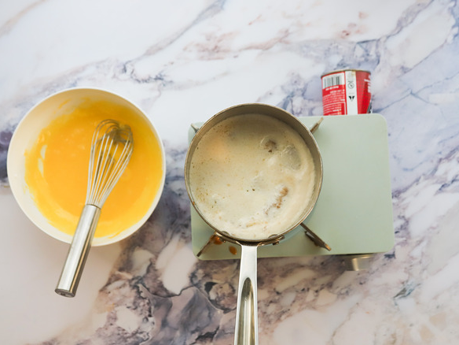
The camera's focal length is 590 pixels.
<question>How distant is the foamy liquid in pan at pixel <252, 176> from the metal whisk at pixel <97, 195>?</question>
<answer>21.4 centimetres</answer>
<question>how far away is the white ceramic bowl from the camera in this shot</question>
<answer>83.9 centimetres</answer>
<question>Distance between the yellow egg yolk at pixel <71, 170> and pixel <443, 42> please</question>
<answer>58.3 centimetres</answer>
<question>what depth is the metal whisk at</question>
<answer>80.5 centimetres</answer>
<question>Is the separation between the mint green burner and the camera under 100 centimetres? Return a boolean.</question>
<answer>True</answer>
<question>Please report the distance between the lens and the foamy liquid in pan.</question>
<answer>77.7 centimetres</answer>
<question>Distance between the white ceramic bowl at pixel <31, 137> and the bowl rim at pixel <20, 183> please</question>
<answer>6.6 centimetres</answer>
